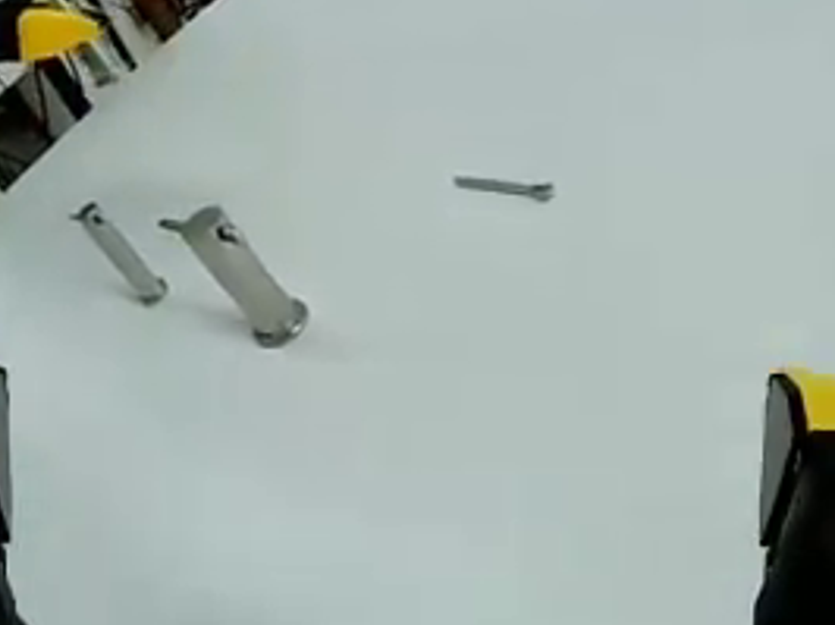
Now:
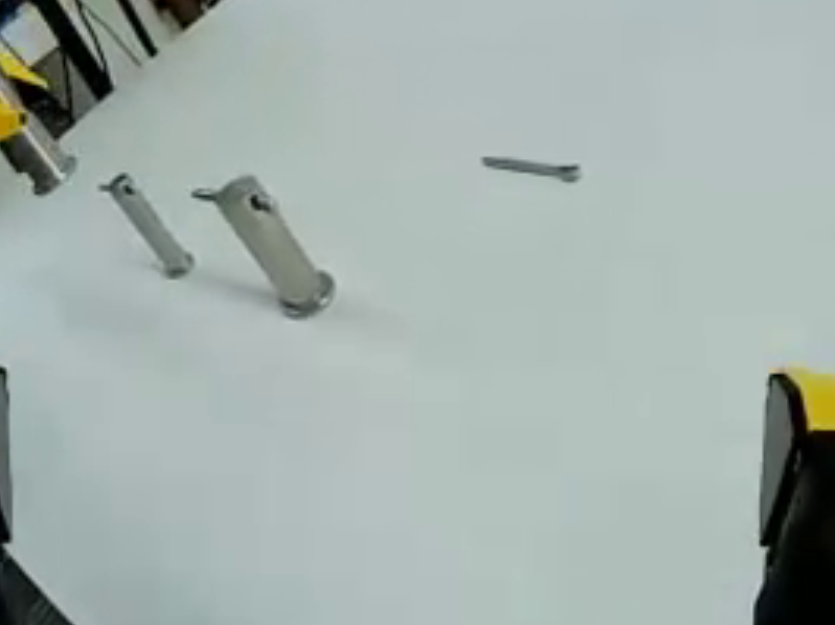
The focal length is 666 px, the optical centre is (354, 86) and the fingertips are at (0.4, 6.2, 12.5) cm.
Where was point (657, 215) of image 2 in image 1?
[634, 229]
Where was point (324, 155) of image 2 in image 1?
[299, 171]
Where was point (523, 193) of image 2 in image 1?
[496, 212]
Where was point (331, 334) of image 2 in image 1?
[307, 360]
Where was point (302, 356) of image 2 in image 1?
[279, 382]
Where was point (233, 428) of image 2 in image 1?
[210, 459]
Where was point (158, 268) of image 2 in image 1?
[131, 295]
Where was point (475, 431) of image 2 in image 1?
[453, 459]
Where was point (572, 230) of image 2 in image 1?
[548, 247]
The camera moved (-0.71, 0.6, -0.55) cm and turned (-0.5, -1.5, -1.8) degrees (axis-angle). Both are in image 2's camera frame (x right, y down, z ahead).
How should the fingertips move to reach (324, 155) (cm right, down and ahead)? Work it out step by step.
In image 1: (299, 171)
Lens distortion: too large to triangulate
Estimated depth ≈ 39.3 cm
Right of the camera = (x − centre x) × depth ÷ focal length = (324 − 354) × 39.3 ÷ 666 = -1.8 cm
Down from the camera = (y − centre y) × depth ÷ focal length = (155 − 86) × 39.3 ÷ 666 = 4.1 cm
Offset = (right, down, depth) − fingertips = (-1.8, 4.1, 39.3) − (0.4, 6.2, 12.5) = (-2.2, -2.1, 26.8) cm
Would closing now pinch that exact spot? no
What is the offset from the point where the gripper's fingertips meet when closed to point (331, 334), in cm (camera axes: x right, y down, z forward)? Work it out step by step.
In image 1: (307, 360)
Lens distortion: too large to triangulate
Estimated depth ≈ 25.8 cm
Right of the camera ≈ -0.9 cm
Down from the camera ≈ 10.1 cm
Offset = (right, down, depth) − fingertips = (-0.9, 10.1, 25.8) − (0.4, 6.2, 12.5) = (-1.3, 3.9, 13.3) cm
Would closing now pinch that exact spot? no
